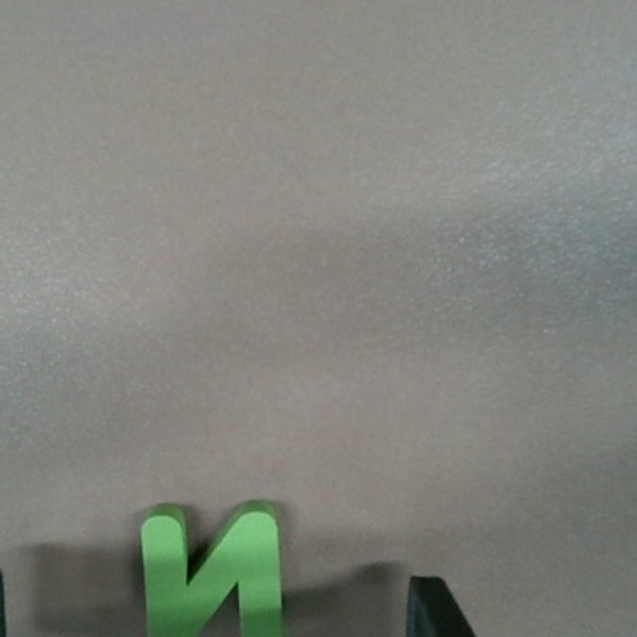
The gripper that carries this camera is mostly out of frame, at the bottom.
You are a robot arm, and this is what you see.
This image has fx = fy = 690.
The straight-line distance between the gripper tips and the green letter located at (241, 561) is 0.026 m.
